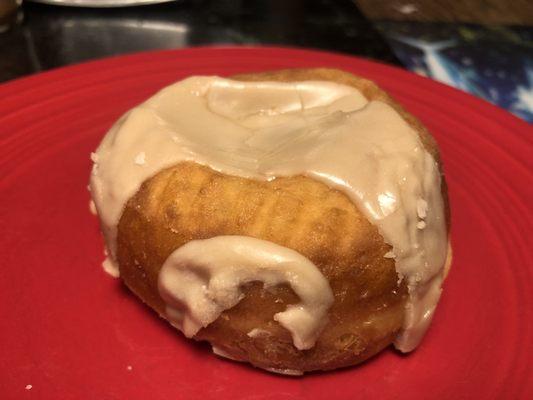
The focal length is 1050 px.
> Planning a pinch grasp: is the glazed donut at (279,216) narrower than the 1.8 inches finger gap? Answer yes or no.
no
